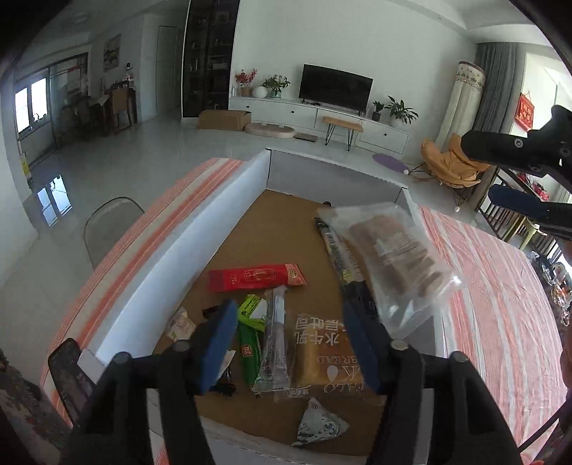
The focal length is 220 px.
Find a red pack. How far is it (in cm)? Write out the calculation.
Pixel: (256, 277)
Opposite edges: (208, 281), (302, 273)
Size in pixels = √((302 − 208)² + (281 − 273)²) = 94 px
Actual size ≈ 12.8 cm
Distance = focal length × actual size ÷ size in pixels = 220 × 12.8 ÷ 94 = 30.0 cm
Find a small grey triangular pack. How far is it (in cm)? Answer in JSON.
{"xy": [318, 426], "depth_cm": 16.7}
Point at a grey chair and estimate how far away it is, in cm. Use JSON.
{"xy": [111, 222], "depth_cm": 52.6}
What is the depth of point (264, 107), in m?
2.417
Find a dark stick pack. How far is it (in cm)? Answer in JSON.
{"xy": [340, 265], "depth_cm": 33.8}
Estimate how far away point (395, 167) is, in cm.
219.9
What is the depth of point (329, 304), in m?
0.285
